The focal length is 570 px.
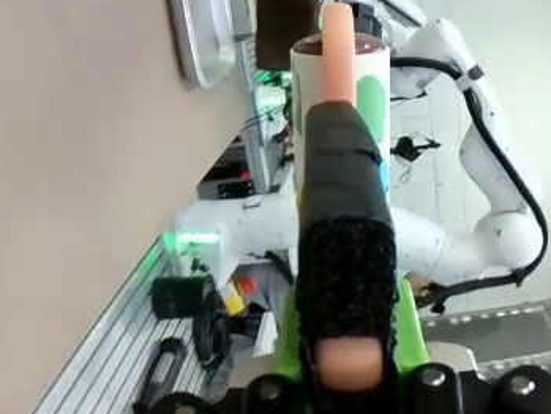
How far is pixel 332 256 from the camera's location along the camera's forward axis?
0.106m

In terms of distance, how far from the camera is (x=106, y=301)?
53.2 cm

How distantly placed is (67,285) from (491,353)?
15.354ft

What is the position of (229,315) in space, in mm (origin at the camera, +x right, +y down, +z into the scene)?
(-109, 252, 1310)

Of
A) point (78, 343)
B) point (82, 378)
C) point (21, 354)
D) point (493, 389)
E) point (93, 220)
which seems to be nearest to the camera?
point (493, 389)

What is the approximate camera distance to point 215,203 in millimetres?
1176

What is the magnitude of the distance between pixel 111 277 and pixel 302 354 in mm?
470

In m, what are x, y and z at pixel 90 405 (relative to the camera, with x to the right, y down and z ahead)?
(-0.258, 0.274, 0.732)

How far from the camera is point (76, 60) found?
50.7 centimetres

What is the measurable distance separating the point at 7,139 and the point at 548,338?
496.7 cm

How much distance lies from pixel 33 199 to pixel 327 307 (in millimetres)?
377

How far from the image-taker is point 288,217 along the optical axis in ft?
3.688

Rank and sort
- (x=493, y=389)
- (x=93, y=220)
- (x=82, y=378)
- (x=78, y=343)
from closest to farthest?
1. (x=493, y=389)
2. (x=78, y=343)
3. (x=93, y=220)
4. (x=82, y=378)

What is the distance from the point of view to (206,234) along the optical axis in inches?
44.30

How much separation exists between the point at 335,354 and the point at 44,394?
1.211 ft

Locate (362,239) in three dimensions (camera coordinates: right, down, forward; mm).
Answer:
(16, 6, 106)

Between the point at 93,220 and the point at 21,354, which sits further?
the point at 93,220

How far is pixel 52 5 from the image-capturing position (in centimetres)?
46.1

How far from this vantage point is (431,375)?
0.105 metres

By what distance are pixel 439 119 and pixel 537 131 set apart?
2.828ft

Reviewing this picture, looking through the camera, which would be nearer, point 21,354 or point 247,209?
point 21,354

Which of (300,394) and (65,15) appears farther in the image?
(65,15)

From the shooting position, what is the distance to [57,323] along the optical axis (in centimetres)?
43.9
